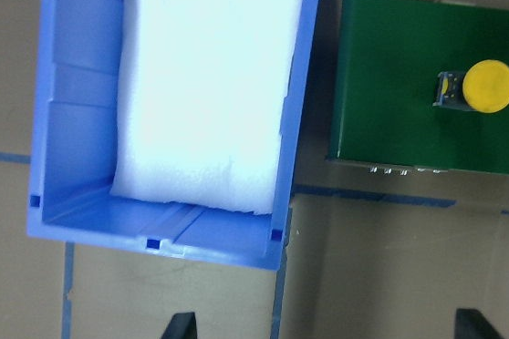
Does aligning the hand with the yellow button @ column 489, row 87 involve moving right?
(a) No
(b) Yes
b
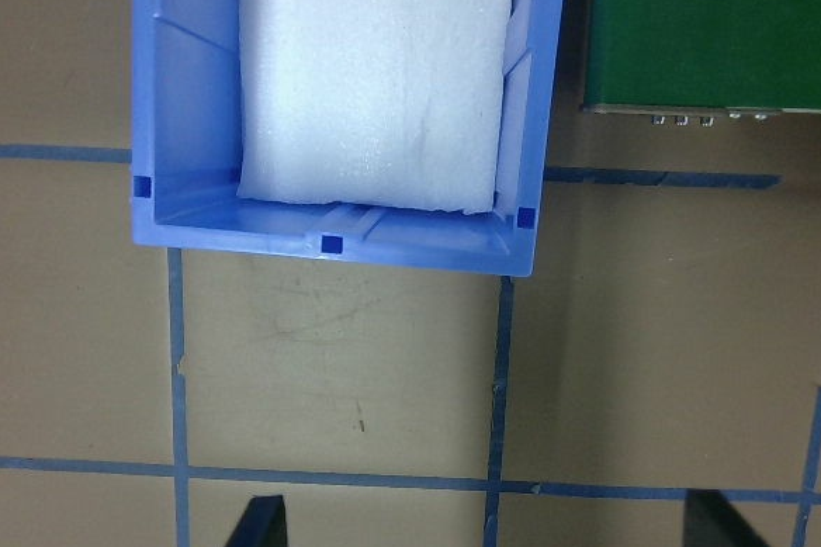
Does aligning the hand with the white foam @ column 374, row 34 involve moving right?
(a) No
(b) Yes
a
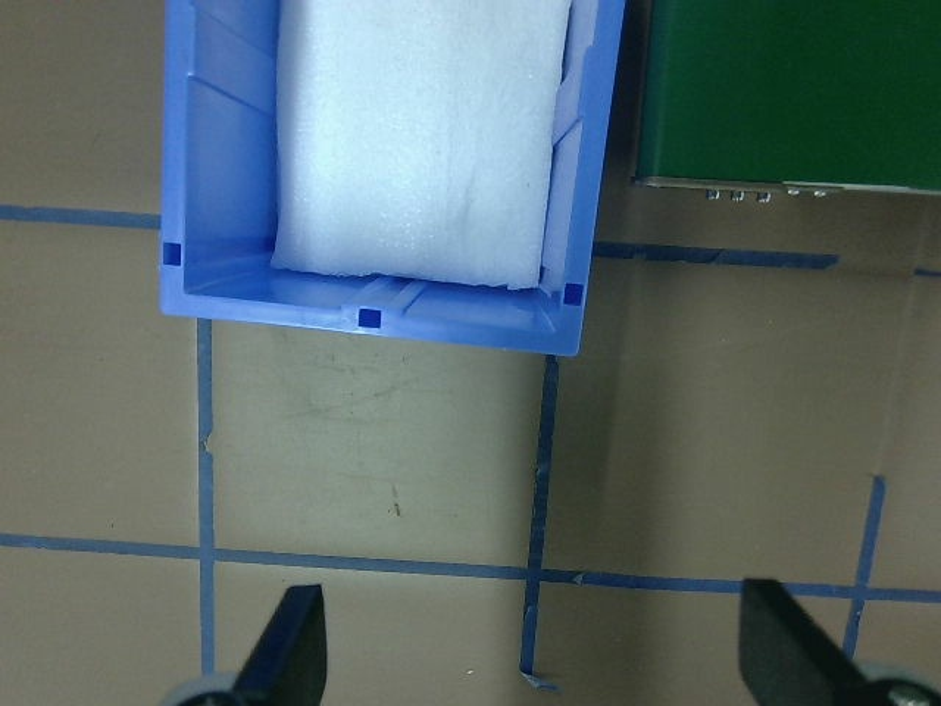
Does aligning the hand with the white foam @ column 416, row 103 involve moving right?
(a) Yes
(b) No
b
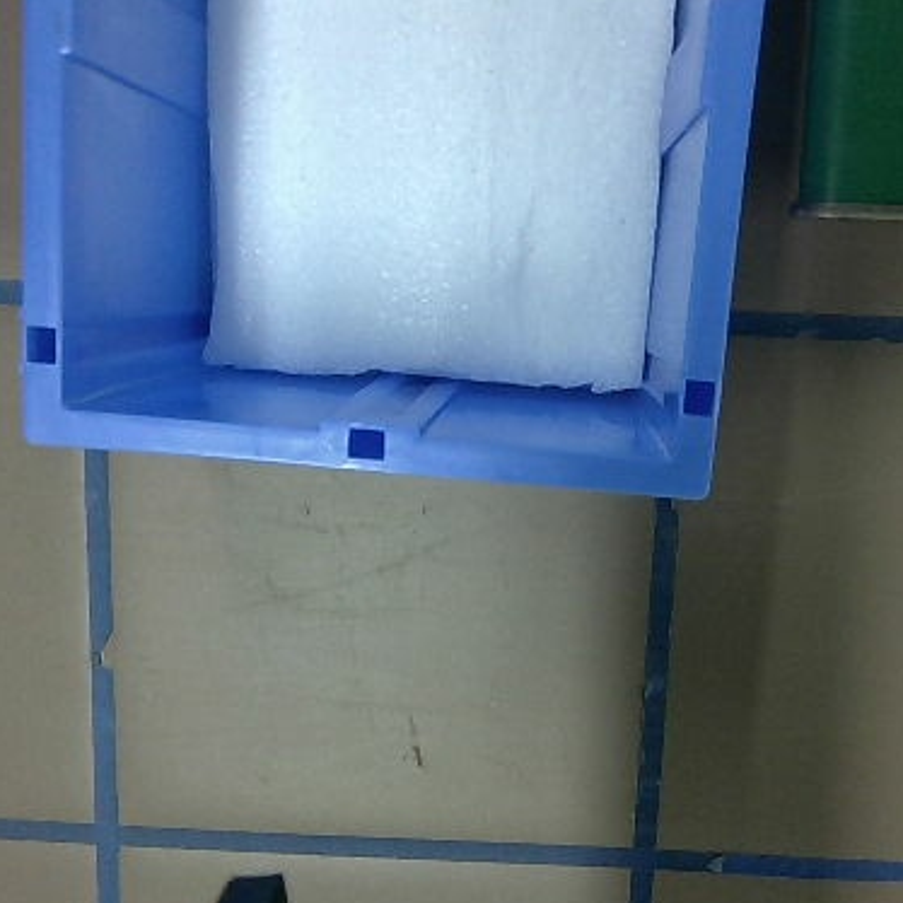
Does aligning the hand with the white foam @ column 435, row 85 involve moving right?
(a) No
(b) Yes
a
